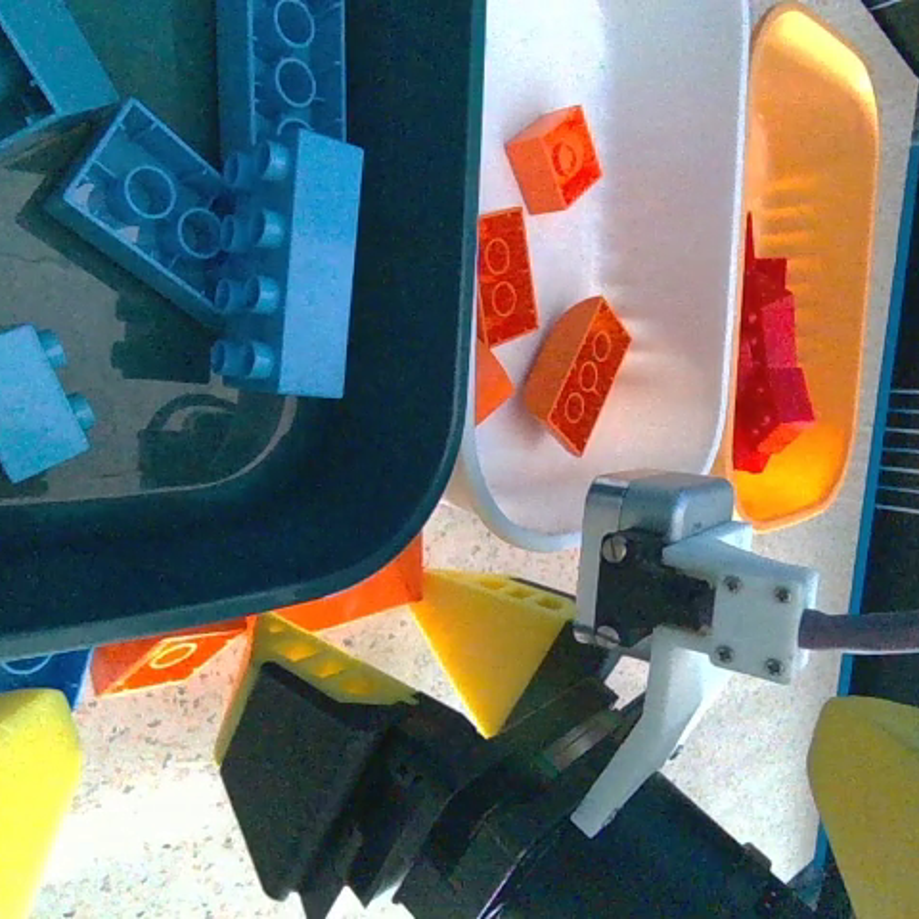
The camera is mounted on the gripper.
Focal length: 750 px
(1) Which way, left or right, should the robot turn its wrist to bring the white container at (657,249) to the middle of the picture?
A: left
B: right
Solution: B: right
(2) To put the white container at (657,249) dead centre, is aiming the camera a bit more to the left the correct fix?
A: no
B: yes
Solution: A: no
